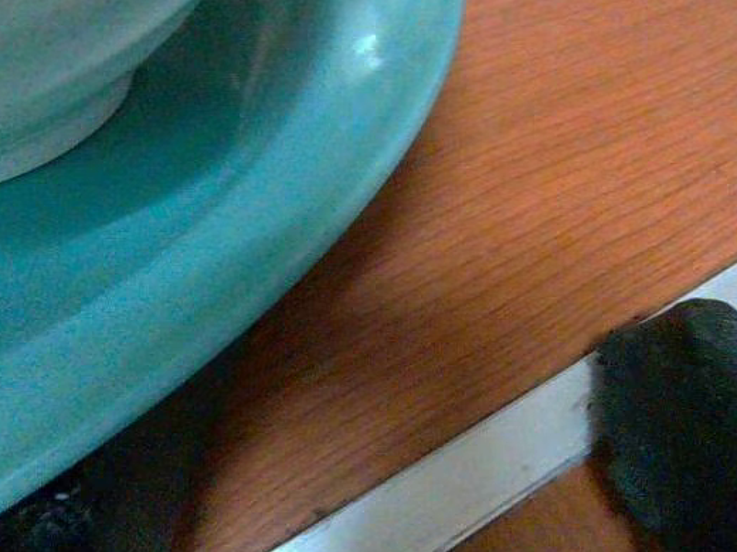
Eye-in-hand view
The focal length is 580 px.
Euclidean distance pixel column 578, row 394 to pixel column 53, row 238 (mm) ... 95
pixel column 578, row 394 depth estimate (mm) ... 99
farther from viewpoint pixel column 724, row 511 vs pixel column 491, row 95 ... pixel column 491, row 95
